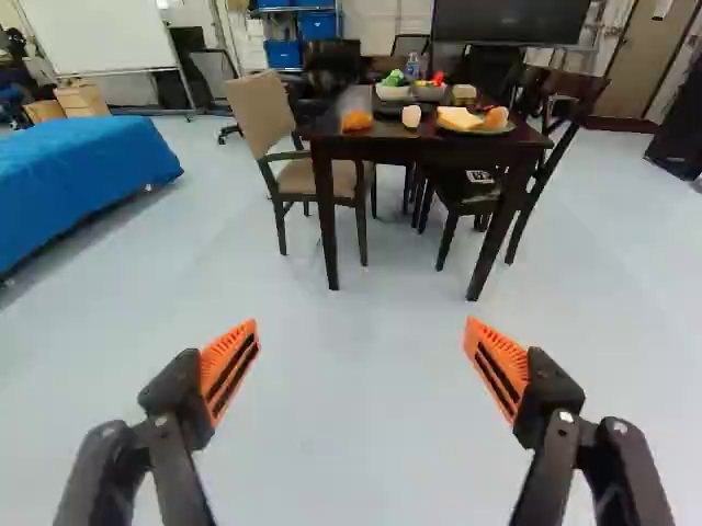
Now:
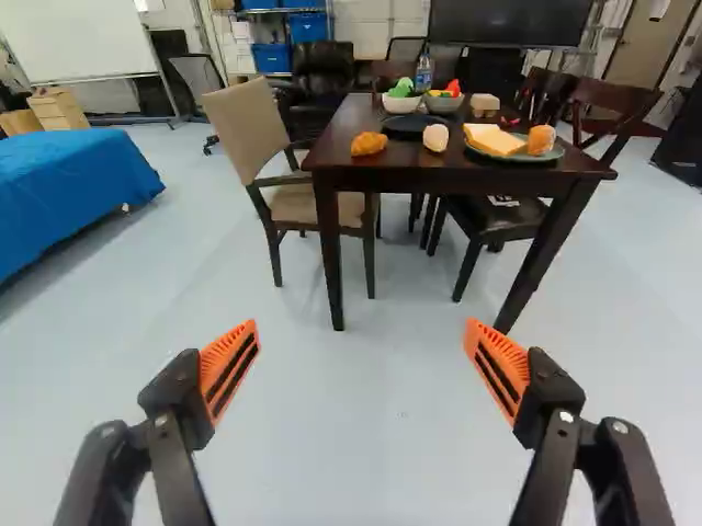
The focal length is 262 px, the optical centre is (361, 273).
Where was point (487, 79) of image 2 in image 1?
[487, 76]
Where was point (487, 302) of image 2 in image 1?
[467, 272]
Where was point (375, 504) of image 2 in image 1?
[355, 416]
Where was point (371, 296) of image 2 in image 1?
[364, 263]
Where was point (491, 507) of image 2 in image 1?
[452, 423]
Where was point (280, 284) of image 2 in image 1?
[284, 252]
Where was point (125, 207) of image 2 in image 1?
[148, 187]
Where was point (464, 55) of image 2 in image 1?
[466, 52]
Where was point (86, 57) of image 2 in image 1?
[108, 51]
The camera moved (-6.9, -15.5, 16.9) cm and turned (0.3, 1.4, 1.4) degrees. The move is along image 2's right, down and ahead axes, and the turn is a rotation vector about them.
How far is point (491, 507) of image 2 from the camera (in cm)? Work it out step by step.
In image 1: (452, 423)
Lens distortion: too large to triangulate
Depth: about 71.9 cm
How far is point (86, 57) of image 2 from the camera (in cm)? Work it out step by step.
In image 1: (108, 51)
Lens distortion: too large to triangulate
Depth: about 334.1 cm
